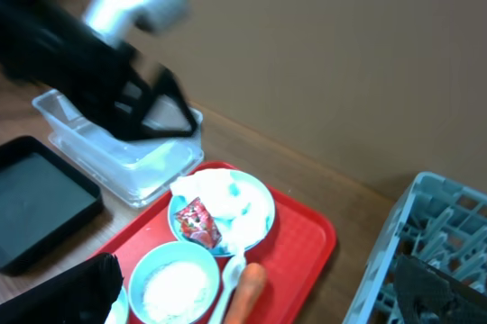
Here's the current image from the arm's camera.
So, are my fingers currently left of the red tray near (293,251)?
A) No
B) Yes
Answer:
B
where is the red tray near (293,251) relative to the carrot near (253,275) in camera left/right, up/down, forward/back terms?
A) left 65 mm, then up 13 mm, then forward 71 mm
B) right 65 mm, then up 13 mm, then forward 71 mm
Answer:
B
